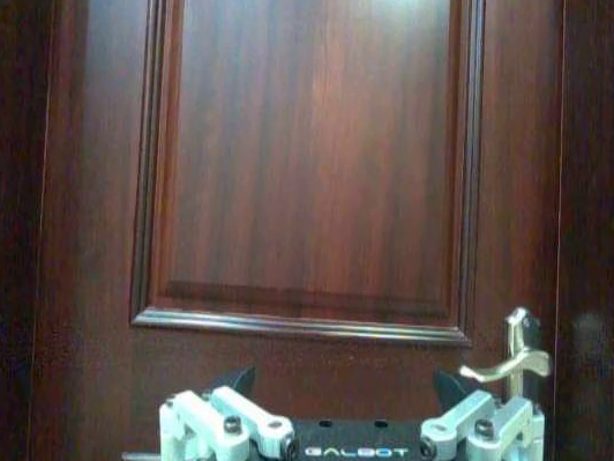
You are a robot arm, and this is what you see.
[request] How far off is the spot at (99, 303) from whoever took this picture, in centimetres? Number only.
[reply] 48.1
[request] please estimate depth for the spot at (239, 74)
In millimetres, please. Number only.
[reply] 503
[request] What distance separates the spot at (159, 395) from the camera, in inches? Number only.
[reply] 18.7
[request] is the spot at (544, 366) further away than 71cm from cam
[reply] No
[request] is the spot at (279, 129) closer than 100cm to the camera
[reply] Yes
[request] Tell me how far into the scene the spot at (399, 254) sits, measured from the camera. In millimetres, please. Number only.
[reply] 487
